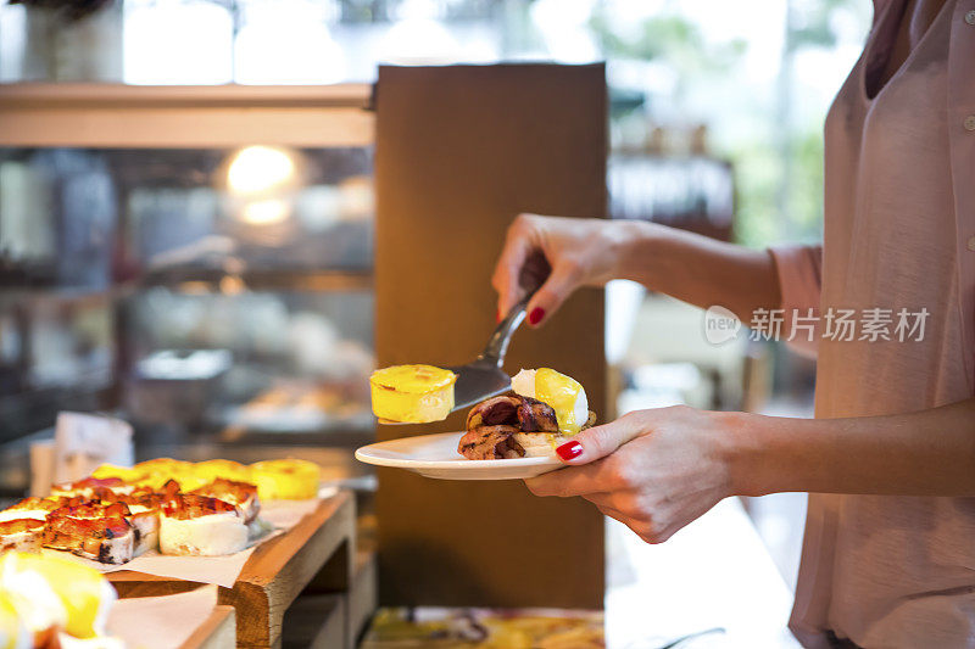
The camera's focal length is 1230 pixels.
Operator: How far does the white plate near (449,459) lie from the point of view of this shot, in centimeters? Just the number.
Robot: 104.0
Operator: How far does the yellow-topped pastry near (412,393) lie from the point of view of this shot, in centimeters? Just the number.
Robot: 105.4
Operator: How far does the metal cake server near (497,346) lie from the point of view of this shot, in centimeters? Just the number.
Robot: 121.5
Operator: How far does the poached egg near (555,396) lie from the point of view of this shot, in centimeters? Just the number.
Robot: 106.5
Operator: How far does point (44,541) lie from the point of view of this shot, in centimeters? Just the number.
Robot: 110.4
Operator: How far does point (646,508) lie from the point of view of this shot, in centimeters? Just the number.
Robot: 100.8
